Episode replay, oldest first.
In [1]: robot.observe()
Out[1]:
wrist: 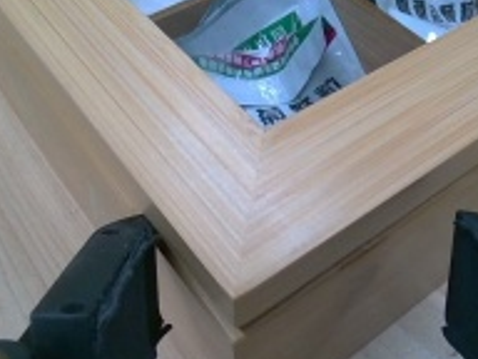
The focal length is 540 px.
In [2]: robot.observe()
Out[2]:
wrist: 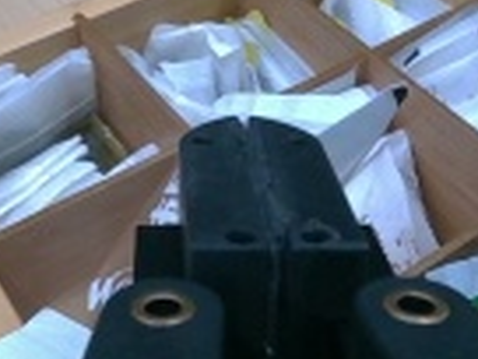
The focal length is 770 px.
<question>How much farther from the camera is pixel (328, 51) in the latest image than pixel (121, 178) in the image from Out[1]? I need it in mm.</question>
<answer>178 mm</answer>
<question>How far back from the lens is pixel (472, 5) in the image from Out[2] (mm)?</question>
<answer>272 mm</answer>
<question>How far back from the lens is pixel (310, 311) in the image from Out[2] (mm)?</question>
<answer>80 mm</answer>
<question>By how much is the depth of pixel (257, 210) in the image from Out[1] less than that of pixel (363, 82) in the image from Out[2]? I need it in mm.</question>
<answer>166 mm</answer>
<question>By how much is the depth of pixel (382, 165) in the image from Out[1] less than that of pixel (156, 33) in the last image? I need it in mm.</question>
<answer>184 mm</answer>
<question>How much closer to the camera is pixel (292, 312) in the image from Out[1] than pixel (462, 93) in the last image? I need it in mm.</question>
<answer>175 mm</answer>
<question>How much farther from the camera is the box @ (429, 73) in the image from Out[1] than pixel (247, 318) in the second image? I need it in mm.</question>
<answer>26 mm</answer>
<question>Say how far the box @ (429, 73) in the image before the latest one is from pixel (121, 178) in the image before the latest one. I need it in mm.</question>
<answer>63 mm</answer>
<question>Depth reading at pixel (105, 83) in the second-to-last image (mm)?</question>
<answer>90 mm</answer>
